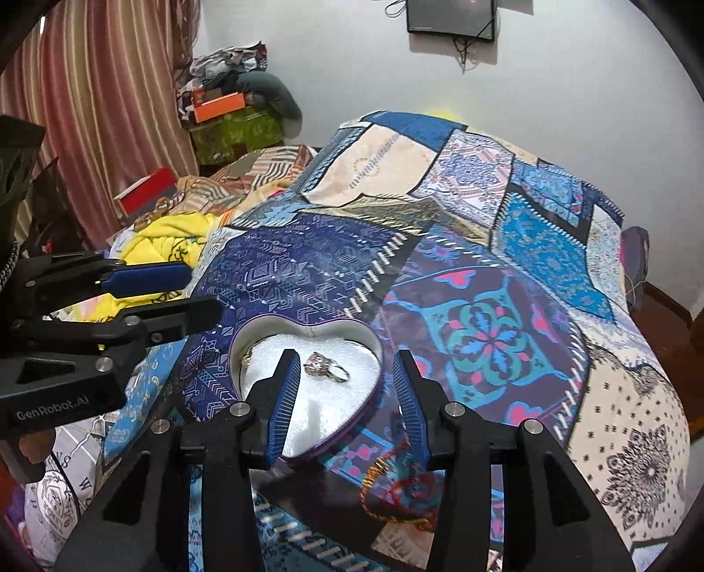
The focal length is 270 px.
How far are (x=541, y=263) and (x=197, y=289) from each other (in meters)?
0.508

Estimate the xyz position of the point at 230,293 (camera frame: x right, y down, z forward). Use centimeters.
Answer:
(-10.1, 0.2, 23.1)

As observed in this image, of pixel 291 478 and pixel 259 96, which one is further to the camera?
pixel 259 96

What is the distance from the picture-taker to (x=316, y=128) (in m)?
1.445

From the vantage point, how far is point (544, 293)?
22.4cm

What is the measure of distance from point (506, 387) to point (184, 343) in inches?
10.83

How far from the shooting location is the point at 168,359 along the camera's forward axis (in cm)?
21.8

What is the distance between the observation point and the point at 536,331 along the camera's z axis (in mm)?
185

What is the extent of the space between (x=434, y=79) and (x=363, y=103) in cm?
41.6

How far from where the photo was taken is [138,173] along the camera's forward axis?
4.049 ft

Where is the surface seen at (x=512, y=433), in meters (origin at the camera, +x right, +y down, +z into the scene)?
(0.051, 0.043, 0.062)

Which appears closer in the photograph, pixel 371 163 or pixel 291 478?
pixel 291 478

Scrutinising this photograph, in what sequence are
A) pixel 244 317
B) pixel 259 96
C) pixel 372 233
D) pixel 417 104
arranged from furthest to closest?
pixel 259 96 > pixel 417 104 > pixel 372 233 > pixel 244 317

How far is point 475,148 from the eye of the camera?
0.519m

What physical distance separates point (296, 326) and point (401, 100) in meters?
1.383

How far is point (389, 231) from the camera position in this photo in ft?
0.878

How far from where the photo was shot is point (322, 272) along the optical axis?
0.241 meters

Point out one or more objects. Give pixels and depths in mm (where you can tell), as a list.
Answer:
- beaded red-and-gold bracelet (392, 480)
- patchwork bedspread (484, 343): 182 mm
